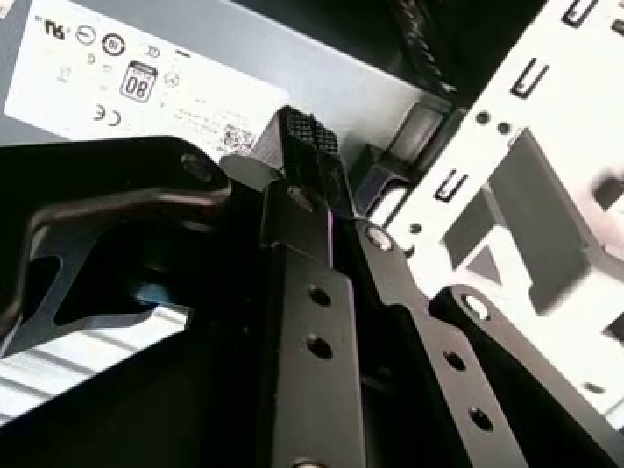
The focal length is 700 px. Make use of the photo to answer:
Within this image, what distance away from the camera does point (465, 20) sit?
0.826ft

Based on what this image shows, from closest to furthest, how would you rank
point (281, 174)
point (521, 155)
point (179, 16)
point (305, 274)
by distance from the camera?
point (305, 274) → point (281, 174) → point (179, 16) → point (521, 155)

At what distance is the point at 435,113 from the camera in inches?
8.28

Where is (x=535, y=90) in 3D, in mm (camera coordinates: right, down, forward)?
(60, -39, 191)

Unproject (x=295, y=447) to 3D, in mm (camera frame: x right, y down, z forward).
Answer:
(-2, 21, 68)

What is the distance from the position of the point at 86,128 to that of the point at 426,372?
0.15 metres

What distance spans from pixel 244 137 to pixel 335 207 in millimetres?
84

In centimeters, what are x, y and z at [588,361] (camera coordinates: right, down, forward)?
(19.2, 8.9, 50.3)

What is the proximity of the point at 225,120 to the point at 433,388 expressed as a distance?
13.7 cm

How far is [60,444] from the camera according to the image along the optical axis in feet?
0.21

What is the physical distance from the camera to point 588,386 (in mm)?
521

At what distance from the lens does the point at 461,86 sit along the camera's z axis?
8.67 inches

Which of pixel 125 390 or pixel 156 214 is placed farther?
pixel 156 214

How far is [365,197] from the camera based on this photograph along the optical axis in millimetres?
214

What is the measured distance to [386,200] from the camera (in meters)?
0.21

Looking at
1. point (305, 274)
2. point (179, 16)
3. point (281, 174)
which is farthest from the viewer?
point (179, 16)

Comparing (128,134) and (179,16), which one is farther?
(128,134)

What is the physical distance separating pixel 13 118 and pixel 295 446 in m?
0.17

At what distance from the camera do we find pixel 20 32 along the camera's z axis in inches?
7.49

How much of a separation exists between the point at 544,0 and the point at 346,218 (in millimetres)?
90

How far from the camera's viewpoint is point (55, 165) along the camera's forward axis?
0.10 m

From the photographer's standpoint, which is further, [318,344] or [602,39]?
[602,39]

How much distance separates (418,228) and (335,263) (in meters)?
0.10
